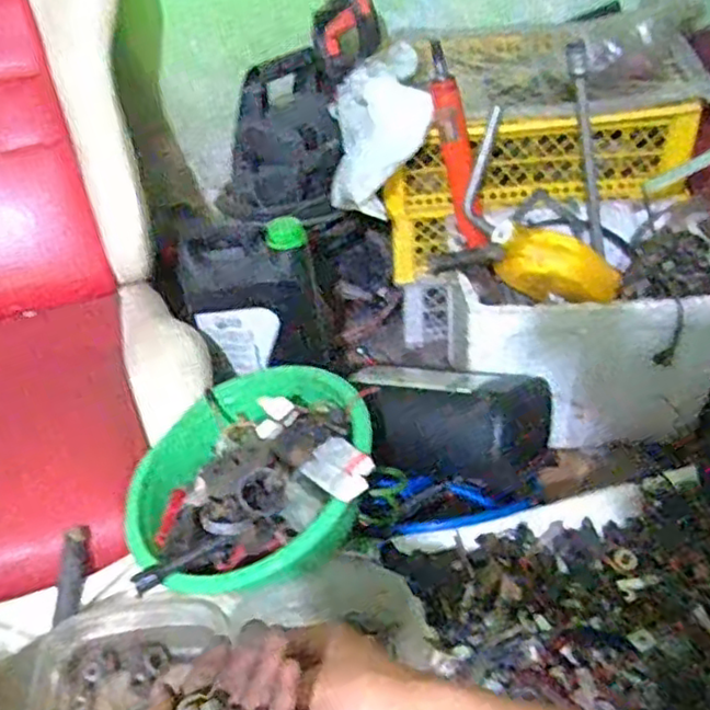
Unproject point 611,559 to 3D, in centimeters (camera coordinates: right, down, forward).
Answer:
(27.6, 22.0, 77.4)

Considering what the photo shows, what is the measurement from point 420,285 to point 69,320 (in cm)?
55.2

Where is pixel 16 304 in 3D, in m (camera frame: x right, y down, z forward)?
(-0.518, -0.078, 1.101)

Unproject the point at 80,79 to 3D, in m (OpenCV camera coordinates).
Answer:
(-0.400, -0.401, 1.045)

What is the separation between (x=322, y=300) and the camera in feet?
3.739

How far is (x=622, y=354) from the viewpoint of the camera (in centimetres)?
93.0

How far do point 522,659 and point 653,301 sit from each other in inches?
17.75

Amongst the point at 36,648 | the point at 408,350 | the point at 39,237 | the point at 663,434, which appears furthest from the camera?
the point at 408,350

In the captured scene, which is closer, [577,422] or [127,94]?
[577,422]

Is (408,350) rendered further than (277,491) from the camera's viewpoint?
Yes

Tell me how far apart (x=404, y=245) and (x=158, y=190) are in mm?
521

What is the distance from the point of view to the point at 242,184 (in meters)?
1.022

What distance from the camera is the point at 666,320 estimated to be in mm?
875

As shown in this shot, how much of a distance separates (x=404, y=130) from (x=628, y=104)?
1.101 feet

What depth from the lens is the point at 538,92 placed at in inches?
39.77

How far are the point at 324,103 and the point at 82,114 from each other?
35.7 cm

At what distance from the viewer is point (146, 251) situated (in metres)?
1.099

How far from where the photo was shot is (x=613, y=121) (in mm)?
1014

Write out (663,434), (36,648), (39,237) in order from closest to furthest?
(36,648) < (663,434) < (39,237)

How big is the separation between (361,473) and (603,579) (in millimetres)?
288

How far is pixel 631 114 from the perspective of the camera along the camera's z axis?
1003 mm

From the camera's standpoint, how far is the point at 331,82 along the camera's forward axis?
3.486 feet

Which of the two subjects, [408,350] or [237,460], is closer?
[237,460]
